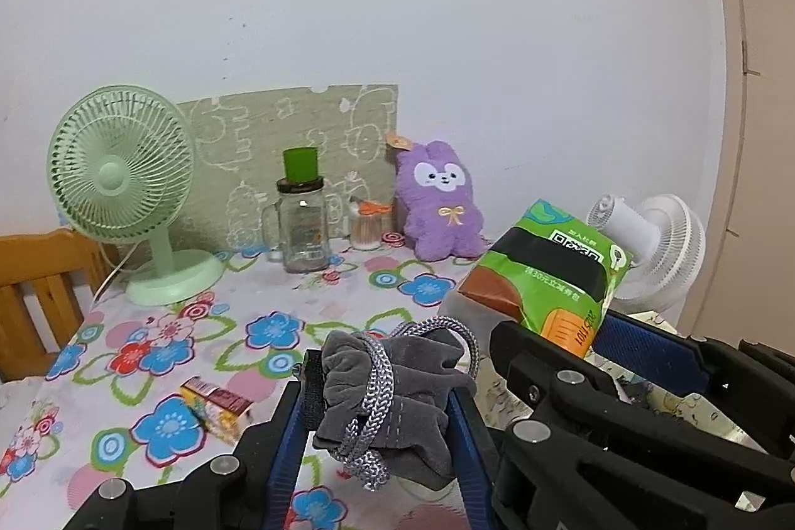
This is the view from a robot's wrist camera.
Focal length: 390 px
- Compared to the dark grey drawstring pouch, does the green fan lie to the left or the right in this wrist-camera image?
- Left
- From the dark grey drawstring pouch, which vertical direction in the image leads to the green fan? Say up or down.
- Up
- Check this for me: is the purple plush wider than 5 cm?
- Yes
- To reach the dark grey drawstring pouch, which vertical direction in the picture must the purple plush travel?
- Down
